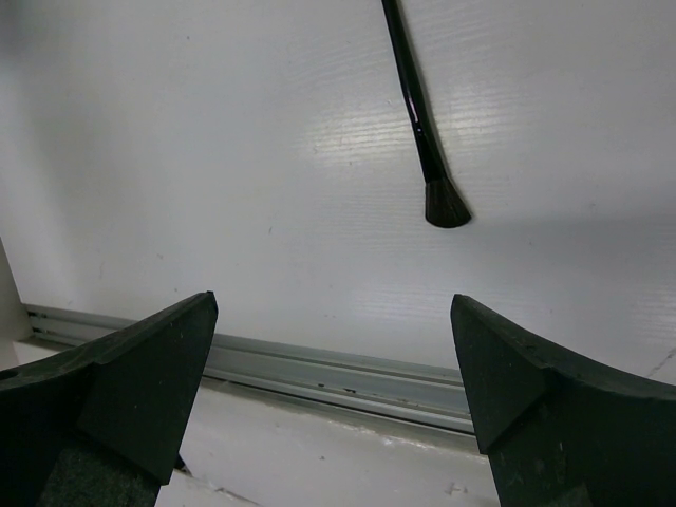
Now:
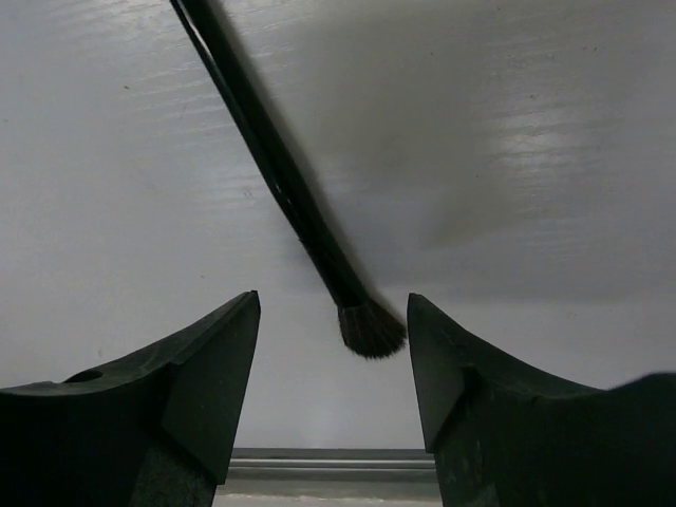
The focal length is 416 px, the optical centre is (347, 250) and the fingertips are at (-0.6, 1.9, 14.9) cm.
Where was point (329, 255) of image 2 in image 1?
[427, 135]
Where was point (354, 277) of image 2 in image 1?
[439, 159]
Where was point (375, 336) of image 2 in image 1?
[447, 207]
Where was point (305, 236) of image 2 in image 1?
[415, 122]
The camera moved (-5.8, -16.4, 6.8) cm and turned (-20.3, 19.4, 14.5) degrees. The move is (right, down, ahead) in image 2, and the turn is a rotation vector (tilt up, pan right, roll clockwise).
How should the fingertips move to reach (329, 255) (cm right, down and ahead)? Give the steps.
Same point in image 1: (427, 135)
Lens distortion: small
Without the rotation = (427, 135) rotated by (20.3, -19.4, -14.5) degrees = (227, -52)
Parallax in y = -52 - 255 = -307 px
Pixels from centre = -52 - 250 = -302 px
Depth = (focal length × move down - pixels from centre × move ahead) / parallax = (416 × (-16.4) - (-302) × 6.8) / (-307) = (-6822.4 - (-2053.6)) / (-307) = -4768.8 / (-307) = 15.5 cm
Right of the camera = (x - centre x) × depth / focal length = (329 - 347) × 15.5 / 416 = -0.7 cm
Down from the camera = (y - centre y) × depth / focal length = (255 - 250) × 15.5 / 416 = 0.2 cm
Offset = (right, down, depth) - fingertips = (-0.7, 0.2, 15.5) - (-0.6, 1.9, 14.9) = (-0.1, -1.7, 0.6) cm
Between the fingers? no
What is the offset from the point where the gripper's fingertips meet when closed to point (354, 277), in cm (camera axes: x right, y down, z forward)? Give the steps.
Same point in image 1: (439, 159)
Lens distortion: small
Without the rotation = (439, 159) rotated by (20.3, -19.4, -14.5) degrees = (249, -20)
Parallax in y = -20 - 277 = -297 px
Pixels from centre = -20 - 250 = -270 px
Depth = (focal length × move down - pixels from centre × move ahead) / parallax = (416 × (-16.4) - (-270) × 6.8) / (-297) = (-6822.4 - (-1836)) / (-297) = -4986.4 / (-297) = 16.8 cm
Right of the camera = (x - centre x) × depth / focal length = (354 - 347) × 16.8 / 416 = 0.3 cm
Down from the camera = (y - centre y) × depth / focal length = (277 - 250) × 16.8 / 416 = 1.1 cm
Offset = (right, down, depth) - fingertips = (0.3, 1.1, 16.8) - (-0.6, 1.9, 14.9) = (0.9, -0.8, 1.9) cm
Between the fingers? no
